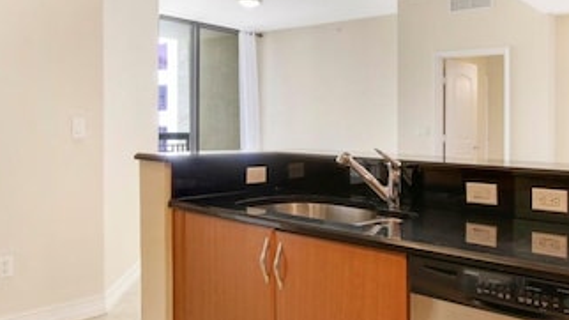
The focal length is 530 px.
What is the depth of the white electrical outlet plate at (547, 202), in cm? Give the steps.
Endpoints: (531, 198), (568, 202)
Actual size ≈ 12.2 cm
Size in the image = √((568 - 531)² + (202 - 198)²) = 37 px
Depth = focal length × actual size / size in the image = 530 × 12.2 / 37 = 174.8 cm
